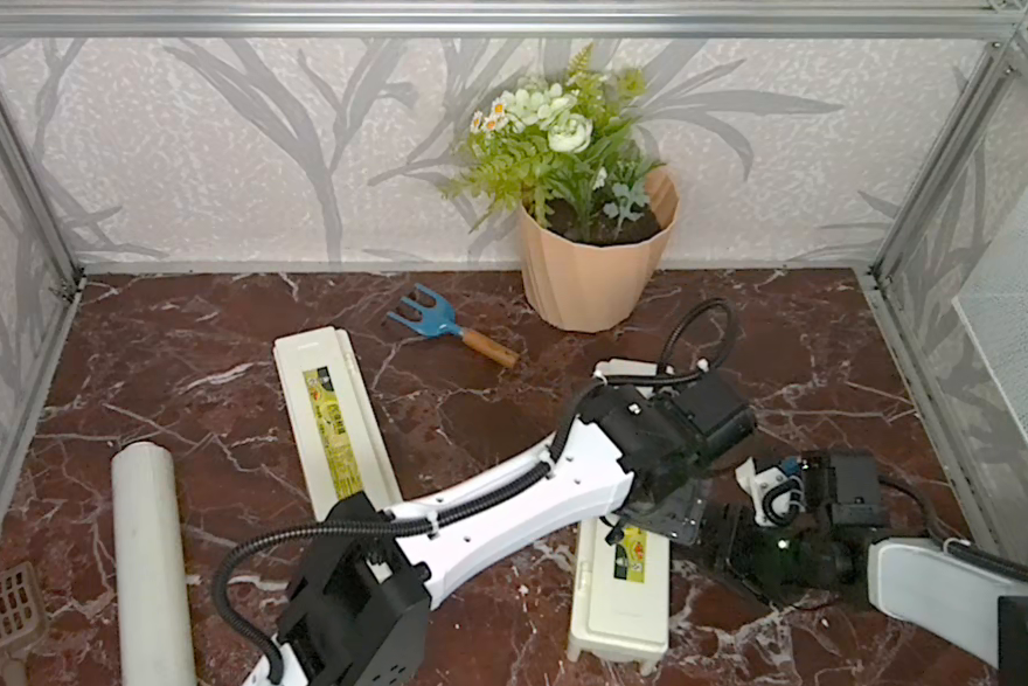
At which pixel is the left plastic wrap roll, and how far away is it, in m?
(153, 586), 0.883 m
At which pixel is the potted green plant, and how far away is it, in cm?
(597, 231), 111.1 cm
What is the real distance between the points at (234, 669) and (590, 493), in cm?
46.5
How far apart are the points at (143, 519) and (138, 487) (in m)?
0.04
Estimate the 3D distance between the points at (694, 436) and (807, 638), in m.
0.36
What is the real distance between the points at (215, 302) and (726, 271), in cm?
72.3
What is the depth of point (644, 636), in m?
0.81
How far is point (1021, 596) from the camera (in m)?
0.49
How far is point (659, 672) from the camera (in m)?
0.87
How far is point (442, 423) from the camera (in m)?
1.06
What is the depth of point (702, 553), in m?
0.84
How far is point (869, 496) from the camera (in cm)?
75.2
